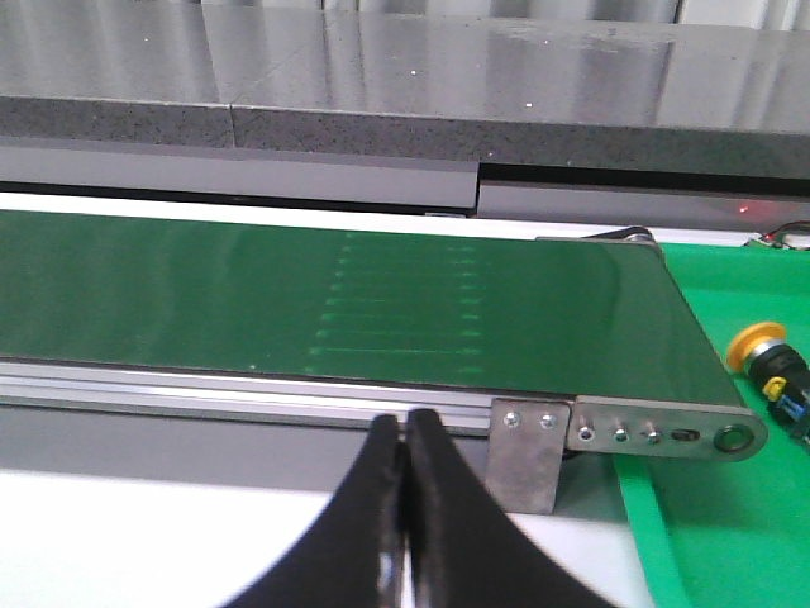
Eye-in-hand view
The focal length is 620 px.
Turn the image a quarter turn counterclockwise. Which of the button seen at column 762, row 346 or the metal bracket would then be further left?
The button
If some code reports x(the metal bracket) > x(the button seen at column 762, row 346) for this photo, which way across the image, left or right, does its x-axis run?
Left
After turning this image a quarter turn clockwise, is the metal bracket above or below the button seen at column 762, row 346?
Above
